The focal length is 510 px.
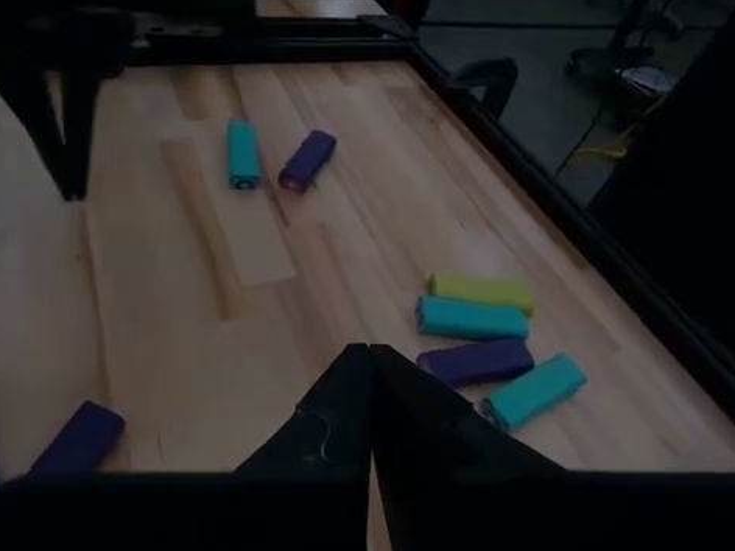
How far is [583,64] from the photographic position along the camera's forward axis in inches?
112.82

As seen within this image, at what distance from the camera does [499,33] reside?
311.7 centimetres

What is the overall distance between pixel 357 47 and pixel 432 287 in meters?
0.366

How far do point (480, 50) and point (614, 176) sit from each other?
1.580 meters

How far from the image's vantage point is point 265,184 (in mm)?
421

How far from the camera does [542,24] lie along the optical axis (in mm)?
3349

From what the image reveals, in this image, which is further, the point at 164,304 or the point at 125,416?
the point at 164,304

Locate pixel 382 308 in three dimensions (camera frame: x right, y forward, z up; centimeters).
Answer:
(1.0, 36.1, -2.4)

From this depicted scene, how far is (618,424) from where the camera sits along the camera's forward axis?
13.52 inches

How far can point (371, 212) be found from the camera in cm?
43.0

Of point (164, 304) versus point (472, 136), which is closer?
point (164, 304)

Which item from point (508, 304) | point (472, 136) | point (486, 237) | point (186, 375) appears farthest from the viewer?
point (472, 136)

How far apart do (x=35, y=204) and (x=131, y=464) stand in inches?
8.57

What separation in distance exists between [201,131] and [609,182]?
151.7 centimetres

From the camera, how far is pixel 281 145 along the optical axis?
46.3cm

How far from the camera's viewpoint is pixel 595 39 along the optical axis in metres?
3.388

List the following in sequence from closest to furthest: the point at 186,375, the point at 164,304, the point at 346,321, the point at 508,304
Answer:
the point at 186,375 < the point at 164,304 < the point at 346,321 < the point at 508,304

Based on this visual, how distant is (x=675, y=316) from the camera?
405 mm

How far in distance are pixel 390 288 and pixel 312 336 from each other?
2.97 inches

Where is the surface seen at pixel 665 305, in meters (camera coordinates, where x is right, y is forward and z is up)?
(0.231, 0.413, -0.024)

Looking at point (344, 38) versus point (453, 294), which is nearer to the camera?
point (453, 294)

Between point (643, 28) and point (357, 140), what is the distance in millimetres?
3357

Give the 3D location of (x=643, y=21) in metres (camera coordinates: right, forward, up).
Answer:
(1.637, 3.155, 1.517)
